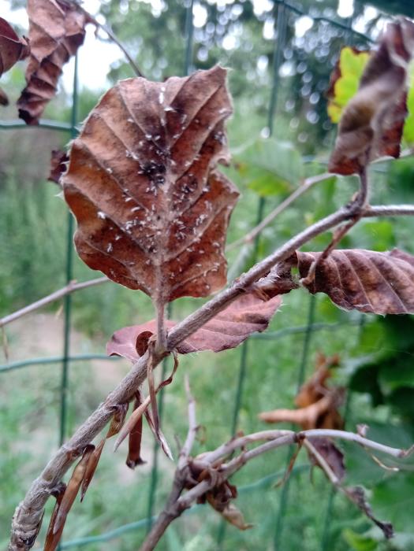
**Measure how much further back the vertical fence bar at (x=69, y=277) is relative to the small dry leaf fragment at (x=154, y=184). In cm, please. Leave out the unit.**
17.2

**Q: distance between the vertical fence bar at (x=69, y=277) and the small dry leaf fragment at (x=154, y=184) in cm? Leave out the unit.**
18.1

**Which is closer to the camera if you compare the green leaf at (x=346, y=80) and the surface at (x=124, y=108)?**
surface at (x=124, y=108)

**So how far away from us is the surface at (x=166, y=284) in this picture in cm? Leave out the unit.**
19.6

